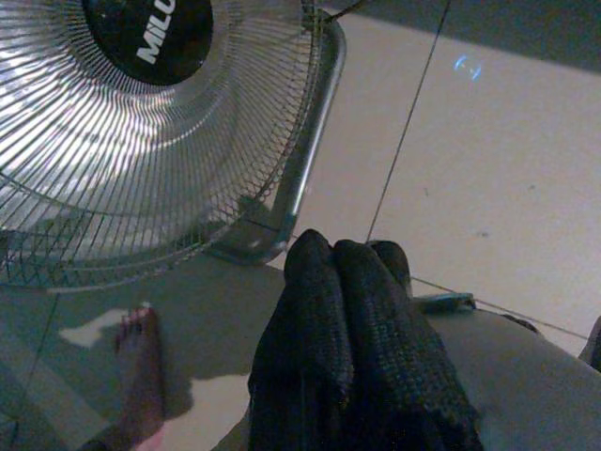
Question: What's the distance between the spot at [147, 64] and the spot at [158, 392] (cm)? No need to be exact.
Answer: 56 centimetres

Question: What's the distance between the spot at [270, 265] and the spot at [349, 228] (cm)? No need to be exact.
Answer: 14 centimetres

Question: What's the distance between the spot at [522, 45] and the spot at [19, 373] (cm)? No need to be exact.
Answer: 105 centimetres

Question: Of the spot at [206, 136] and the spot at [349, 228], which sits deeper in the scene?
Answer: the spot at [349, 228]

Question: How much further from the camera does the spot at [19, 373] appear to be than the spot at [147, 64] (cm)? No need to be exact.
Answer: 43 centimetres

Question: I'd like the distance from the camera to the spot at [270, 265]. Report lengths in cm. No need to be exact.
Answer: 63 centimetres

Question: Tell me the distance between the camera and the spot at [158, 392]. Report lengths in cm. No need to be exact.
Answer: 65 centimetres

